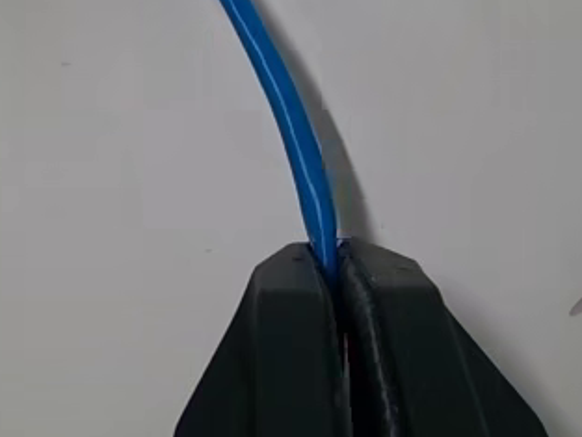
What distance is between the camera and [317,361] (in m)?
0.07

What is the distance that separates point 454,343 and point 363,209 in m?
0.05

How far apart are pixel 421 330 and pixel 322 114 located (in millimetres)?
66

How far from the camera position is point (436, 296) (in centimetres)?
7.8

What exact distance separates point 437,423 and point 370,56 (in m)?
0.08

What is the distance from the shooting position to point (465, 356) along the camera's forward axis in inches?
2.89

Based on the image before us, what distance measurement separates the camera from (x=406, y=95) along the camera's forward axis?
130 mm

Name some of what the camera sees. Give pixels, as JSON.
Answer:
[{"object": "cable", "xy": [263, 69]}]

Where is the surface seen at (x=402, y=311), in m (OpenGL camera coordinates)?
(0.011, -0.010, -0.076)

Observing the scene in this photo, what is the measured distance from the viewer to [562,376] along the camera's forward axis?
0.11m

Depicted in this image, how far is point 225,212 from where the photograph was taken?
0.13m

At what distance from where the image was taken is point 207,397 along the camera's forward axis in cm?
7.0

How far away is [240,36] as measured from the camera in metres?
0.12

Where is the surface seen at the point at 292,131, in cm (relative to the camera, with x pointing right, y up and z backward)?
(0.0, 1.3, -10.7)

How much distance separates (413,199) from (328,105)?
2.5cm
